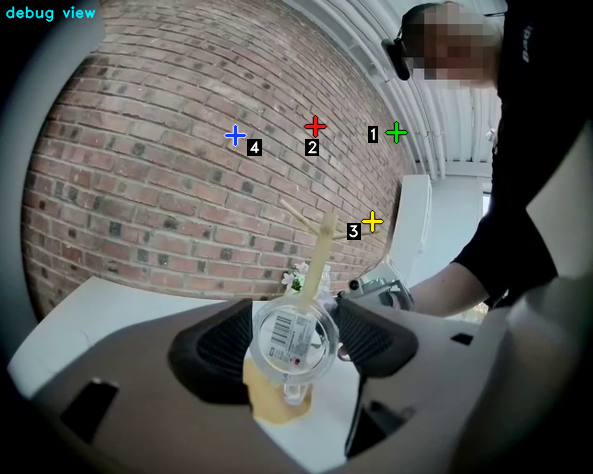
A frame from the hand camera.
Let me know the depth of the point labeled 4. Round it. 38 cm.
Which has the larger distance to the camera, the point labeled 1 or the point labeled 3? The point labeled 1.
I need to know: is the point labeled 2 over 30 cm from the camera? Yes.
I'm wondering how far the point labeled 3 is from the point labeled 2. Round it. 79 cm.
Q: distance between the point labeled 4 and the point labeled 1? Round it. 173 cm.
